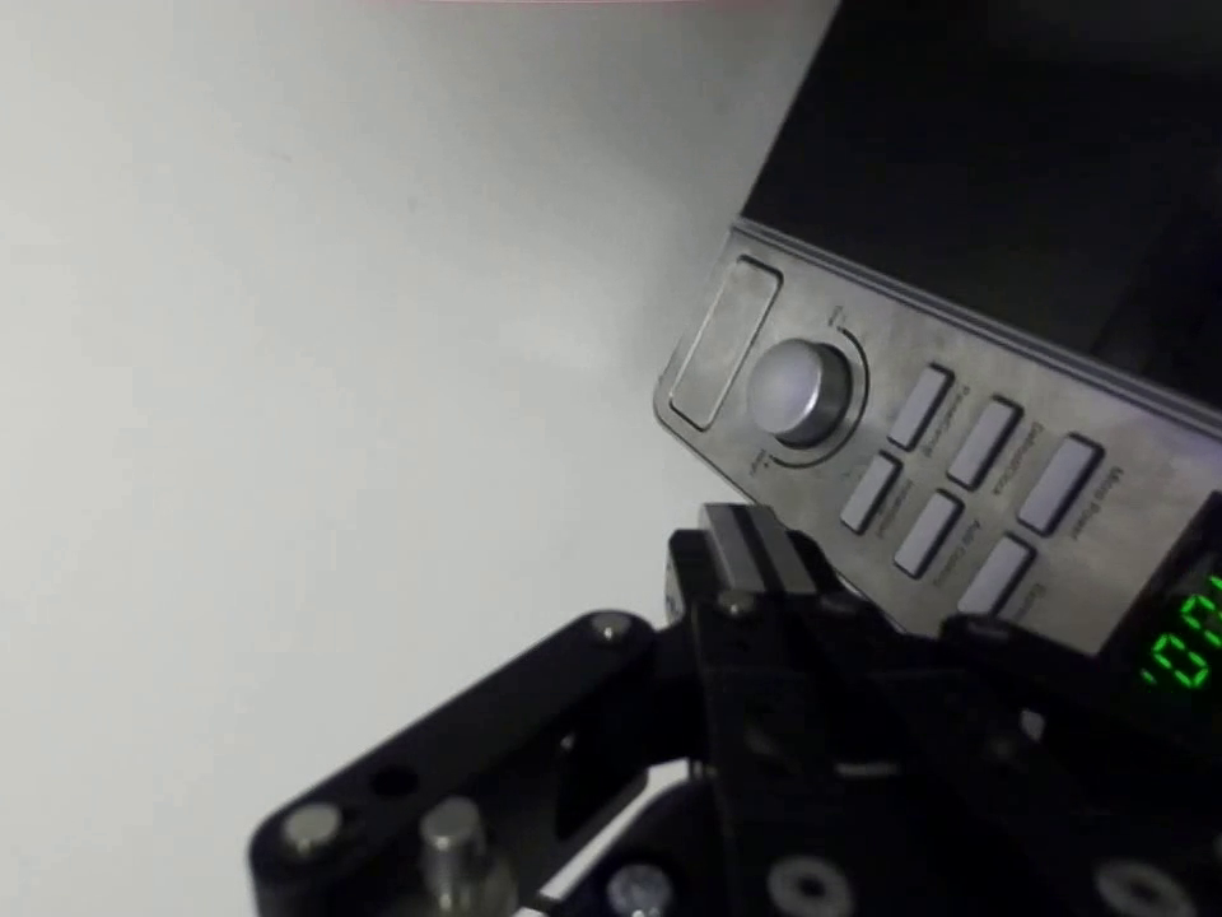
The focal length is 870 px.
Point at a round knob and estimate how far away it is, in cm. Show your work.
Location: (796, 394)
Edge pixels: (789, 447), (810, 342)
Size in pixels = √((810 − 789)² + (447 − 342)²) = 107 px
Physical size ≈ 3.2 cm
Depth = focal length × physical size / size in pixels = 870 × 3.2 / 107 = 26.0 cm
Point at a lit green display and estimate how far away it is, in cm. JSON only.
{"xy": [1198, 624], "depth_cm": 17.4}
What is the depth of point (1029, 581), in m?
0.203
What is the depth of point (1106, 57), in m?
0.216
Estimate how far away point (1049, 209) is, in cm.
21.9
